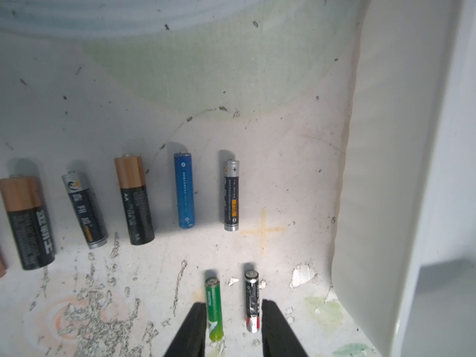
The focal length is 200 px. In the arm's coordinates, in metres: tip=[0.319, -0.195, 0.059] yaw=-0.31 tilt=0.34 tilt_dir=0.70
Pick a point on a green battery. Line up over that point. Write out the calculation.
Green battery: pixel (213, 283)
Where the gripper would land: (223, 250)
Gap right in the picture ≈ -0.008 m
Gap up in the picture ≈ -0.018 m
Picture right, in the arm's axes = (cos(yaw), sin(yaw)) = (cos(-0.31), sin(-0.31)) = (0.952, -0.305)
Picture up, in the arm's axes = (-sin(yaw), cos(yaw)) = (0.305, 0.952)
Move = gap right * picture right + gap up * picture up = -0.008 * (0.952, -0.305) + (-0.018) * (0.305, 0.952) = (-0.013, -0.015) m
Target = tip + move = (0.319, -0.195) + (-0.013, -0.015) = (0.306, -0.210) m
Length of the move = sqrt((-0.013)^2 + (-0.015)^2) = 0.01985 m
Already lined up (within 0.02 m)? 0.01985 < 0.02, so yes
